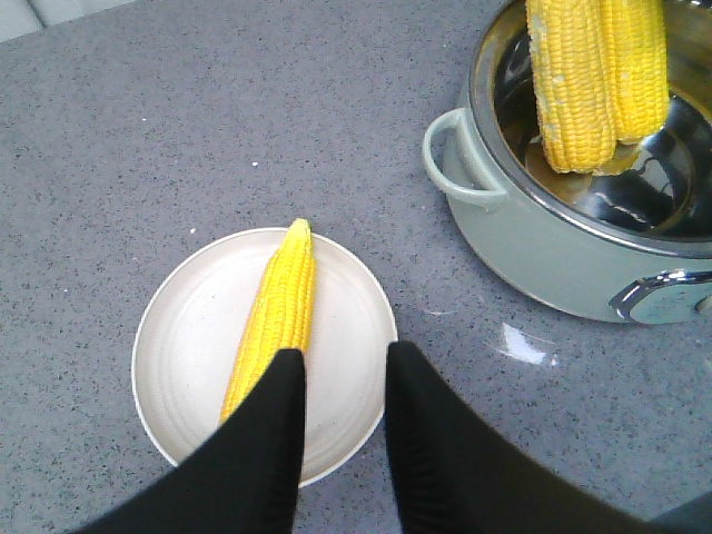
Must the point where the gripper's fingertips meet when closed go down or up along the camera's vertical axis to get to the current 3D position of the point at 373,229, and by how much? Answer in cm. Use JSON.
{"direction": "up", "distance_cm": 4.4}

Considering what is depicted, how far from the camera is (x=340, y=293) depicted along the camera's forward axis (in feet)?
1.44

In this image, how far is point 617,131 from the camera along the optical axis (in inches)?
16.32

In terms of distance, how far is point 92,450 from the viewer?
403 mm

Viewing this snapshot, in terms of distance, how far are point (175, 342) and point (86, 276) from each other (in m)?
0.11

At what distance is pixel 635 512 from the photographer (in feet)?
1.23

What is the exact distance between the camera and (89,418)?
41.3cm

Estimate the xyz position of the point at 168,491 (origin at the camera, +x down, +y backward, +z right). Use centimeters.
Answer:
(2.9, -6.6, -2.0)

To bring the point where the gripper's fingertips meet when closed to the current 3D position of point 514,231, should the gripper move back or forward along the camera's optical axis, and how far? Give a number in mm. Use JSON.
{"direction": "forward", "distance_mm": 242}

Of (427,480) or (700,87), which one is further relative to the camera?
(700,87)

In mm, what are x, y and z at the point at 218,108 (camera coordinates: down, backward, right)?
(-134, -539, -120)

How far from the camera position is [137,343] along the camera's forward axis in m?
0.41

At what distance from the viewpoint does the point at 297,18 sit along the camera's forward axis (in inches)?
23.14

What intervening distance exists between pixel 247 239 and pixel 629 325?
30.7 centimetres

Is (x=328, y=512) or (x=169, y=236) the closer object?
(x=328, y=512)

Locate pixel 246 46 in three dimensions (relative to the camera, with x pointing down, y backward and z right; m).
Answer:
(-0.207, -0.574, -0.099)

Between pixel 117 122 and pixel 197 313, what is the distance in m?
0.22

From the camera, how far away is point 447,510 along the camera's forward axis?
0.08 meters

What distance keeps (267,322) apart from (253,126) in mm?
222

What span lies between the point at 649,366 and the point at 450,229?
0.18 metres

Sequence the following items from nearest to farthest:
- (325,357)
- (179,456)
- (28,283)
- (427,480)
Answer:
(427,480) < (179,456) < (325,357) < (28,283)

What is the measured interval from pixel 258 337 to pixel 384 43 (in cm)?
34.2

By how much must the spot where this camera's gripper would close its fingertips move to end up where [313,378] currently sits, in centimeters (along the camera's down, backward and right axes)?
(7.0, -29.4, -2.2)

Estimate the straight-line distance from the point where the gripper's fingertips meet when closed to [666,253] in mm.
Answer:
266

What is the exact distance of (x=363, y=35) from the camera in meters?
0.57

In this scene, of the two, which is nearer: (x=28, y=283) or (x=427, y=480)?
(x=427, y=480)

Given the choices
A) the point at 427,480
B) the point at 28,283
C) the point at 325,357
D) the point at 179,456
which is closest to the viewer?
the point at 427,480
